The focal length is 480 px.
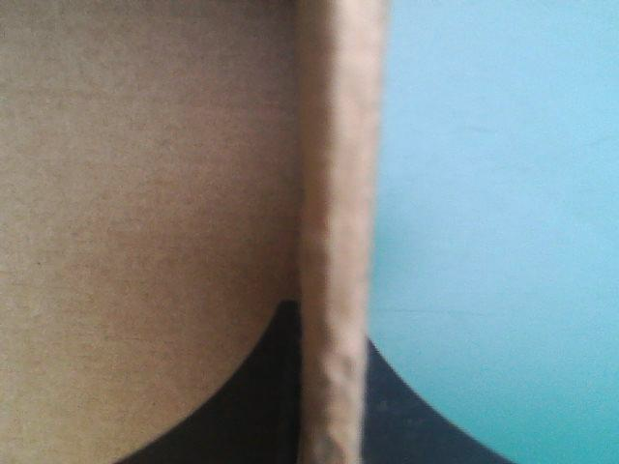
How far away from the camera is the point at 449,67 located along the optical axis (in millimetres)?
189

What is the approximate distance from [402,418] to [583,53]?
0.179 meters

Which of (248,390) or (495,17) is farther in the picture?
(495,17)

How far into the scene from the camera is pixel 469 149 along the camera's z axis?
19.4 centimetres

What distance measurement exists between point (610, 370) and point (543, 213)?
0.076 metres

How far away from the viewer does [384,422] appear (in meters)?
0.070

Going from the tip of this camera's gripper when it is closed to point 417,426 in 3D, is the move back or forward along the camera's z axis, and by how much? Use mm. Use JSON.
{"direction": "back", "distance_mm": 54}

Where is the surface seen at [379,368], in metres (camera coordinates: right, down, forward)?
(0.013, 0.029, 0.087)

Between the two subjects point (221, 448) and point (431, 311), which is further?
point (431, 311)

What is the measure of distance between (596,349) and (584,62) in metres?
0.120

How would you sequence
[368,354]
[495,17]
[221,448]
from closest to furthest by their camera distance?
[221,448], [368,354], [495,17]

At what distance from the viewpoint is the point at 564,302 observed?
7.99 inches

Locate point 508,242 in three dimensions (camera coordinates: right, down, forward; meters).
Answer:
(0.083, 0.014, 0.200)

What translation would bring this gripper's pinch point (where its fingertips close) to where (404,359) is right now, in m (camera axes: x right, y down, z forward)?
(0.039, 0.031, 0.080)

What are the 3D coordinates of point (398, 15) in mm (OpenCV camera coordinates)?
(35, -75, 185)

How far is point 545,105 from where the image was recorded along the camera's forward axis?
0.194m

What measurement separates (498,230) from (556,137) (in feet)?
0.144

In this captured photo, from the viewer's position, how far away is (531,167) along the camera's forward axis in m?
0.197

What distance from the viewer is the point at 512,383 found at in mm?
206

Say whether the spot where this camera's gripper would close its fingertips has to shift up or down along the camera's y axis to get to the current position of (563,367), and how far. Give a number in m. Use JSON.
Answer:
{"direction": "down", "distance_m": 0.035}

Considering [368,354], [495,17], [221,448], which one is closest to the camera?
[221,448]

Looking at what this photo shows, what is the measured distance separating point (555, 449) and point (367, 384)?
0.587 feet

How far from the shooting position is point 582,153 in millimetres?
197

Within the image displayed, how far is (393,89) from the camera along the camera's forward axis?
189mm

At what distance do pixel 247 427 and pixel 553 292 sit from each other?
17.5 cm

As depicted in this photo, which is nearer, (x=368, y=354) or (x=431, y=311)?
(x=368, y=354)

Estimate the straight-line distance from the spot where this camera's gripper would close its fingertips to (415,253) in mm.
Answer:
87
